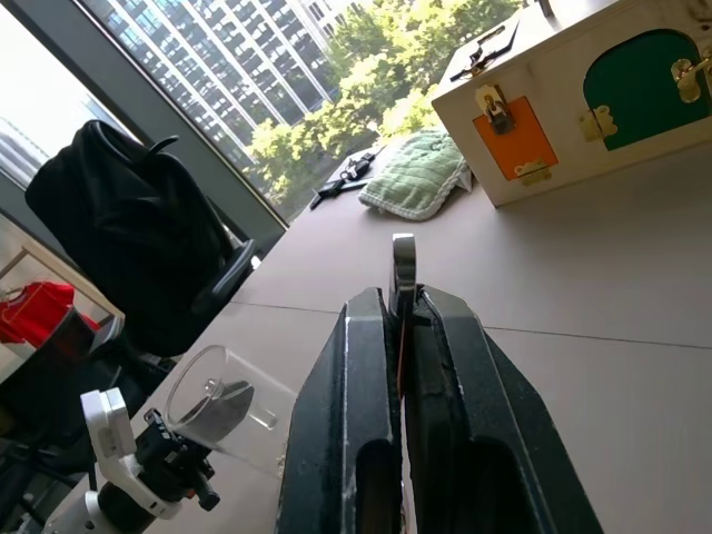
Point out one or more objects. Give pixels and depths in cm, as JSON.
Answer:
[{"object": "spoon handle", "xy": [403, 259], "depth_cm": 7.9}]

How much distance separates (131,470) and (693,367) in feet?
1.099

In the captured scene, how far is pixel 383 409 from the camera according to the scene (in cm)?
6.1

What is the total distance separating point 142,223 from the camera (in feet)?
2.750

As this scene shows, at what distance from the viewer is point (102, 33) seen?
91.6 centimetres

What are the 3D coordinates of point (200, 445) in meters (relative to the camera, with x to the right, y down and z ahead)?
(-0.103, 0.118, 0.305)

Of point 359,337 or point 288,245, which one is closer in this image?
point 359,337

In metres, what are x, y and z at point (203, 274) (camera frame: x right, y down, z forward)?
(-0.295, 0.003, 0.885)

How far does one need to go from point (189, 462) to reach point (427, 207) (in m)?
0.350

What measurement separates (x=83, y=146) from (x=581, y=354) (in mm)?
892

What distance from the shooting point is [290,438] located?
6.1 cm

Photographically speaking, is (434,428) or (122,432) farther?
(122,432)

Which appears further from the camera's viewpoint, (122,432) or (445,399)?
(122,432)

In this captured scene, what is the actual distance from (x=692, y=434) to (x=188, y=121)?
1.036 metres

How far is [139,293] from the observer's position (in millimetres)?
867

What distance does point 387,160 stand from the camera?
24.75 inches

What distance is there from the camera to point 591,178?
1.210 ft

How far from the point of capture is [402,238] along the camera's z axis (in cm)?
8.2
